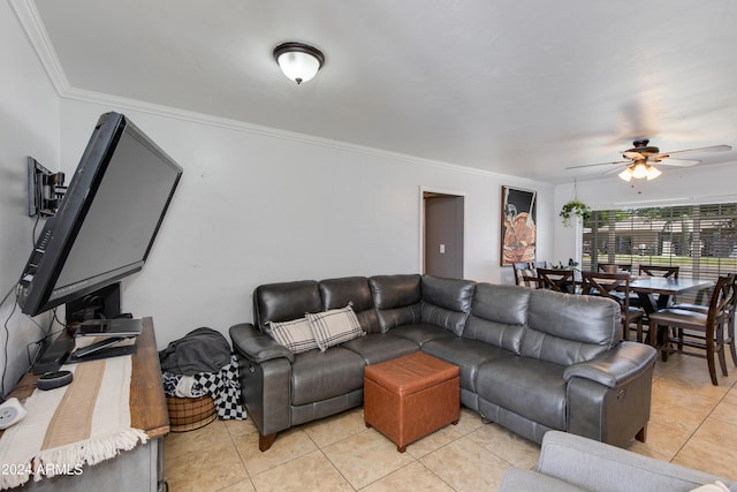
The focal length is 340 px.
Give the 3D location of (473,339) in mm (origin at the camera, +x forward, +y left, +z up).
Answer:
(3045, -931, -824)

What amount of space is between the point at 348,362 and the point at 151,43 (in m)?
2.32

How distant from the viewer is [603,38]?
178 cm

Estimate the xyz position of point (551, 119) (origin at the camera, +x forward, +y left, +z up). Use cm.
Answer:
(300, -159, 110)

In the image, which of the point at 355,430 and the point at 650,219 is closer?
the point at 355,430

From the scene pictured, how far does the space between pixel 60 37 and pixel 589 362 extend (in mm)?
3453

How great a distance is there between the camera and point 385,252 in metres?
4.21

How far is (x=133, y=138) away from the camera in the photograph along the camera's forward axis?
53.5 inches

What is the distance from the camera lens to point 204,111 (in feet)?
9.28

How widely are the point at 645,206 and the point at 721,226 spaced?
0.93 m

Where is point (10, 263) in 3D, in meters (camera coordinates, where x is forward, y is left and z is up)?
(1.49, 1.55, -0.07)

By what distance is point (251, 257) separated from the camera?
320 cm

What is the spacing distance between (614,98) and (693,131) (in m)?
1.53

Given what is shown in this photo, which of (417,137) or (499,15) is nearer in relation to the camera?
(499,15)

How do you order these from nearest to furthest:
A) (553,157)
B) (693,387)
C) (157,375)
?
(157,375)
(693,387)
(553,157)

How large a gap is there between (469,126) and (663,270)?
377 cm

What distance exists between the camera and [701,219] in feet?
16.3

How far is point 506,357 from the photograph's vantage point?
8.57ft

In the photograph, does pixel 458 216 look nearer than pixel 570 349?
No

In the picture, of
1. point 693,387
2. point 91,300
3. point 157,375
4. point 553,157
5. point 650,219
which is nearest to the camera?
point 157,375

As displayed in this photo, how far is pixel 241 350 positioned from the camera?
8.14 ft

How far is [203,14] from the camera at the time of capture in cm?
160

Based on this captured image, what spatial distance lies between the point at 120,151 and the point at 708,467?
3.48 meters
